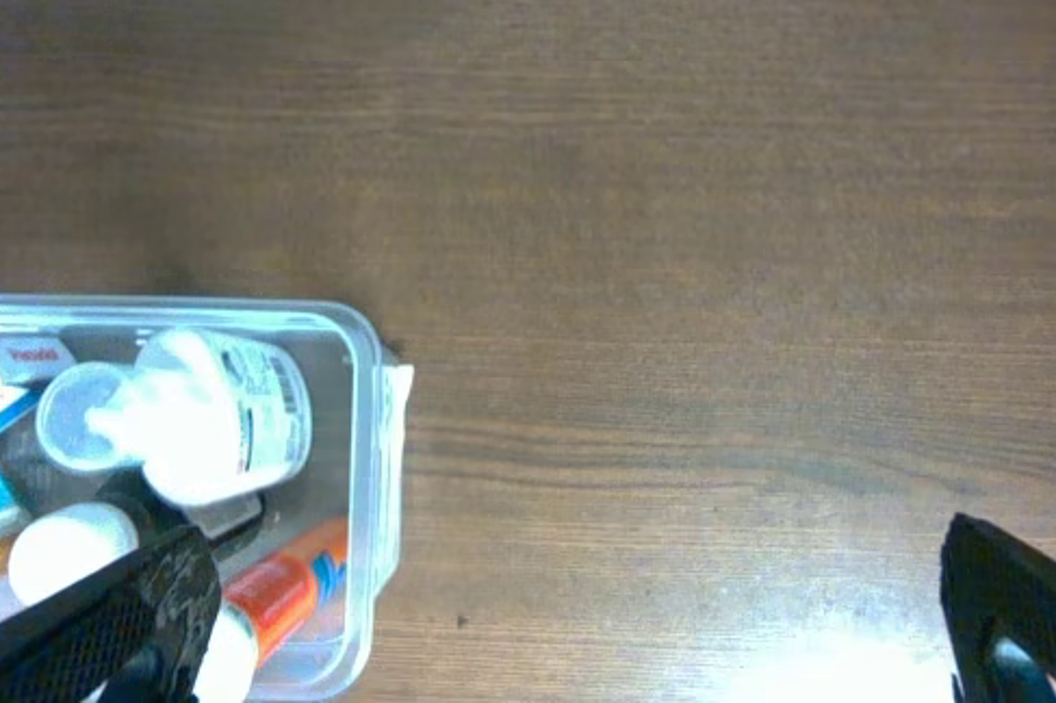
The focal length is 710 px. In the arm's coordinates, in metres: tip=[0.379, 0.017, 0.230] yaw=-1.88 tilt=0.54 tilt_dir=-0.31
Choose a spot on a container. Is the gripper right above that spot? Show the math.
Container: pixel (276, 324)
Spot straight below the gripper: (551, 442)
Error right in the picture ≈ -0.100 m
Error up in the picture ≈ 0.046 m
Picture right, in the arm's axes = (cos(yaw), sin(yaw)) = (cos(-1.88), sin(-1.88)) = (-0.304, -0.953)
Picture up, in the arm's axes = (-sin(yaw), cos(yaw)) = (0.953, -0.304)
Move = error right × picture right + error up × picture up = -0.100 × (-0.304, -0.953) + 0.046 × (0.953, -0.304) = (0.074, 0.081) m
Target = tip + move = (0.379, 0.017) + (0.074, 0.081) = (0.453, 0.098) m
Distance to move = √(0.074² + 0.081²) = 0.110 m
Lined up (within 0.02 m)? 0.110 ≥ 0.02, so no
